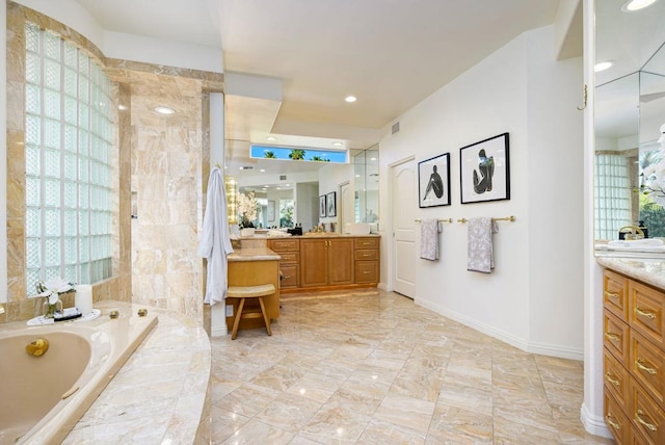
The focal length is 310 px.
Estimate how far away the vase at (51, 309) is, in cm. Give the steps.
Edge pixels: (43, 308), (63, 308)
Actual size ≈ 11.2 cm
Apparent size = 63 − 43 = 20 px
Distance = focal length × actual size / apparent size = 310 × 11.2 / 20 = 173.6 cm
